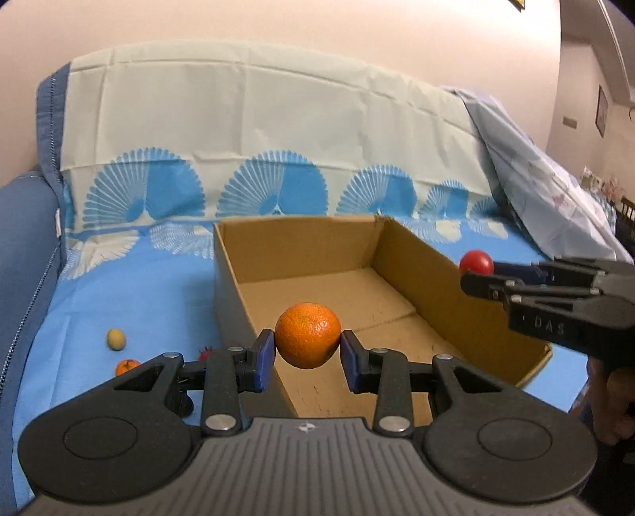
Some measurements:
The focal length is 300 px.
Operator: Is the point at column 183, row 377 at less than 0.05 m from the camera?
(A) Yes
(B) No
Robot: B
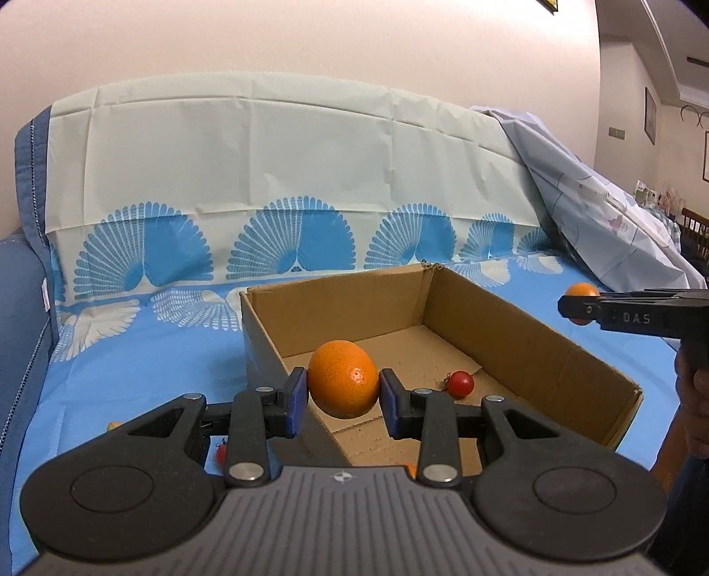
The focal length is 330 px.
Operator: Is the point at column 555, row 178 at less than 0.4 m from the camera?
(A) No
(B) Yes
Robot: A
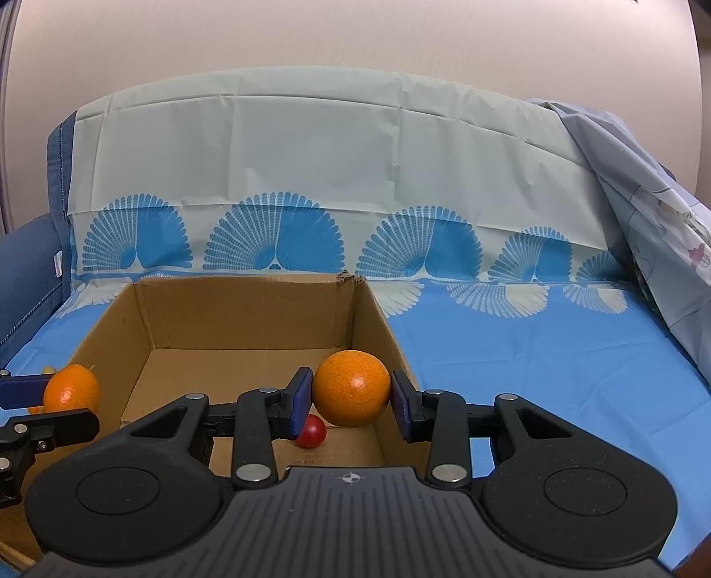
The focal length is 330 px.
Operator: Is the point at column 632, row 227 at less than 0.3 m from the camera?
(A) No
(B) Yes
Robot: A
